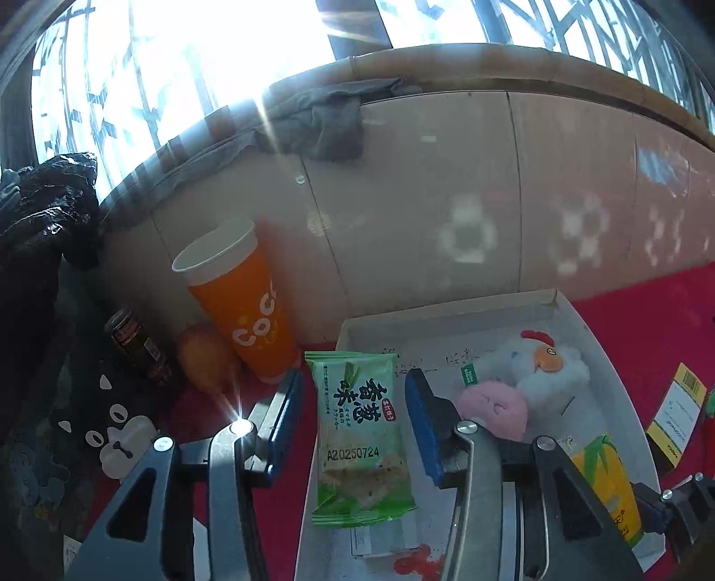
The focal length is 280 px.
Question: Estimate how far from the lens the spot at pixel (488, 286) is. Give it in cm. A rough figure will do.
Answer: 28 centimetres

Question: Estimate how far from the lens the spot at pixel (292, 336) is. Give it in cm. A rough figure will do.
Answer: 30 centimetres

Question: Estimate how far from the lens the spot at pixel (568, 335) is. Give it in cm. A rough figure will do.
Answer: 23 centimetres

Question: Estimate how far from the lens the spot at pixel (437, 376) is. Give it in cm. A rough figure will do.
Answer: 26 centimetres

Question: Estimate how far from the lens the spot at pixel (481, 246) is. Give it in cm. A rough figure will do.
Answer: 25 centimetres

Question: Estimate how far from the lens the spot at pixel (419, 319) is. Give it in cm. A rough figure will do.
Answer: 29 centimetres

